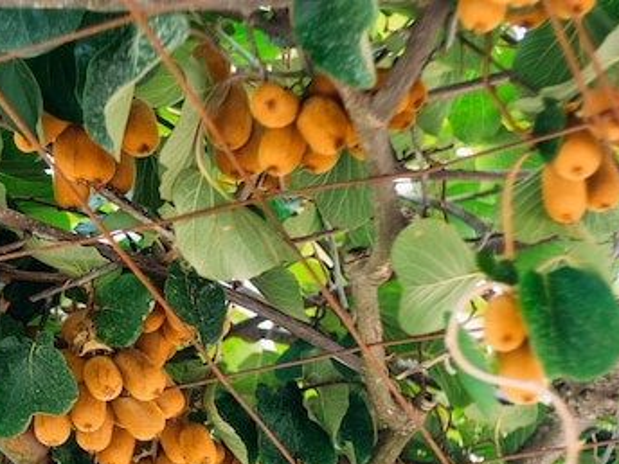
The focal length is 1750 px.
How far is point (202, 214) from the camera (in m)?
1.57
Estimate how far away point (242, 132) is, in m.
1.54
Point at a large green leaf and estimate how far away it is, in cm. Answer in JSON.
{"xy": [125, 74], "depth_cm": 146.0}
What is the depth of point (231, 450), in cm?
182.8
